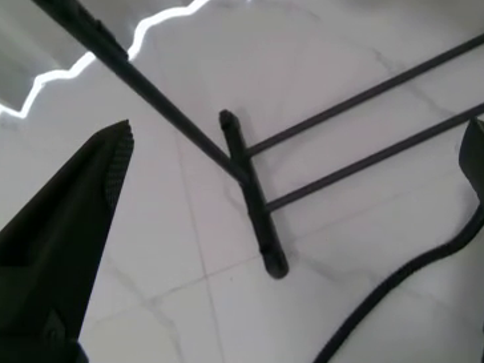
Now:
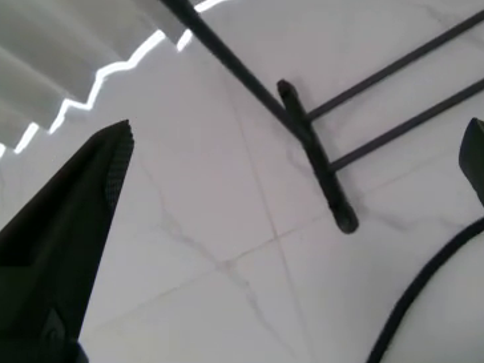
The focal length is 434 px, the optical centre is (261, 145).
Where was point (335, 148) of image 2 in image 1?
[273, 187]
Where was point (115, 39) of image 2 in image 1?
[55, 48]
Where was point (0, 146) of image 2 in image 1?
out of view
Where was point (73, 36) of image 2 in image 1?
[9, 40]
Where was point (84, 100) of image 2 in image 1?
[18, 107]
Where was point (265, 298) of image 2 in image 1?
[188, 340]
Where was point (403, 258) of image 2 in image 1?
[329, 309]
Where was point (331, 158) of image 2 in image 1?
[268, 198]
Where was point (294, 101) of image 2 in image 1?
[235, 134]
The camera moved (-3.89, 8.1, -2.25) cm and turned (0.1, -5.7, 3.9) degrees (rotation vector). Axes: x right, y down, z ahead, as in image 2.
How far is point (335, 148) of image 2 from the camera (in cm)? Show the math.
In image 1: (273, 187)
Lens distortion: small
Without the rotation = (273, 187) rotated by (-0.1, 5.7, -3.9) degrees = (319, 186)
Shift in y = 186 − 148 = 38 px
Pixels from centre = 186 − 145 = 41 px
Depth = (focal length × move down − pixels from centre × move ahead) ÷ shift = (434 × 8.1 − 41 × (-2.25)) ÷ 38 = (3515.4 − (-92.25)) ÷ 38 = 3607.65 ÷ 38 = 94.9 cm
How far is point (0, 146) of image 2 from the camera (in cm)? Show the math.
In image 1: out of view, so can't triangulate
Estimated depth ≈ 150.3 cm
